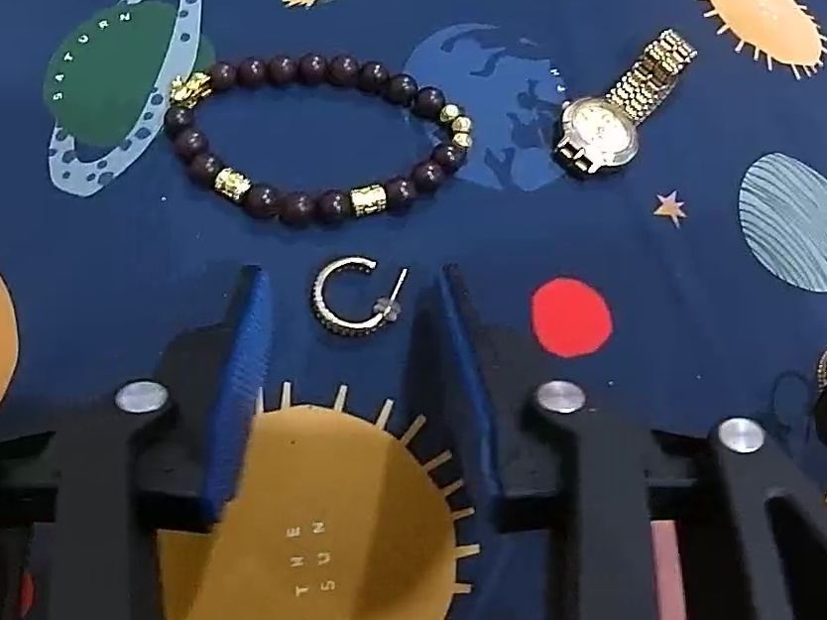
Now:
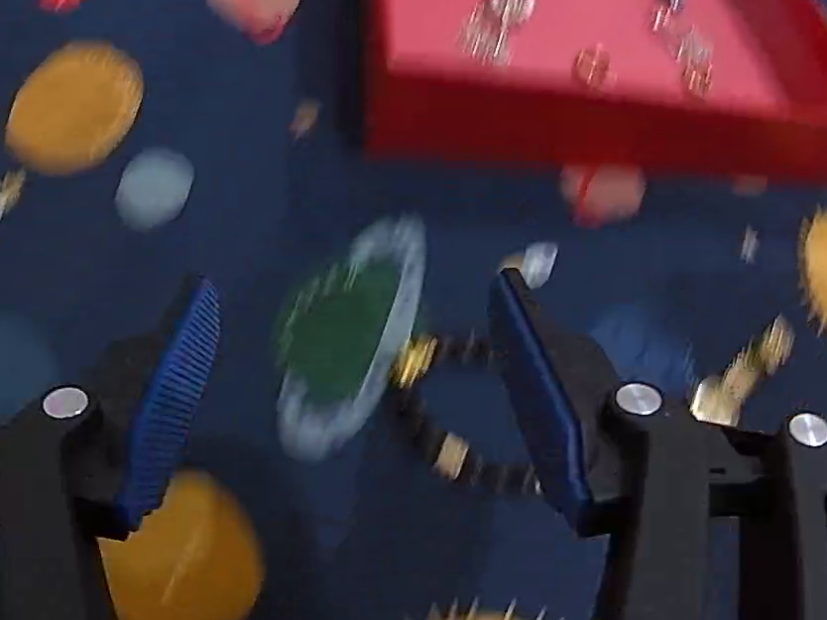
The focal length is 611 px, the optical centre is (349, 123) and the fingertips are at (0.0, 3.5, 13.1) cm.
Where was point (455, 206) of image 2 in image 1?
out of view
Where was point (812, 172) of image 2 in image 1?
out of view
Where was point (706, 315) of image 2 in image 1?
[573, 37]
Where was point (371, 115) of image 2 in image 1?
out of view
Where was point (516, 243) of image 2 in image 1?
out of view
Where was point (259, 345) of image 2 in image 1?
[32, 108]
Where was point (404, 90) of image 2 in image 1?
out of view
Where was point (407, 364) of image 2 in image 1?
[179, 93]
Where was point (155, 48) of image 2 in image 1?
out of view
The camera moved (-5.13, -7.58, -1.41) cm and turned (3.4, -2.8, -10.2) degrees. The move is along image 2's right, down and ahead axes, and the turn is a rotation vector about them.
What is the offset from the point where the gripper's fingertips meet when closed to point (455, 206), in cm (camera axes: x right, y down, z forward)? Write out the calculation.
Same point in image 1: out of view, so can't triangulate
Depth ~ 20.5 cm
Right of the camera = (x - centre x) * depth / focal length = (455 - 349) * 20.5 / 611 = 3.6 cm
Down from the camera = (y - centre y) * depth / focal length = (206 - 123) * 20.5 / 611 = 2.8 cm
From the fingertips = (right, down, depth) - fingertips = (3.6, 2.8, 20.5) - (0.0, 3.5, 13.1) = (3.6, -0.7, 7.4) cm
Is that point where the fingertips would close? no
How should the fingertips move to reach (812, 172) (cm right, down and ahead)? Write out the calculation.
Same point in image 1: out of view, so can't triangulate
Depth ~ 22.4 cm
Right of the camera ~ 21.6 cm
Down from the camera ~ 2.3 cm
From the fingertips = (right, down, depth) - fingertips = (21.6, 2.3, 22.4) - (0.0, 3.5, 13.1) = (21.6, -1.2, 9.3) cm
Is that point where the fingertips would close? no
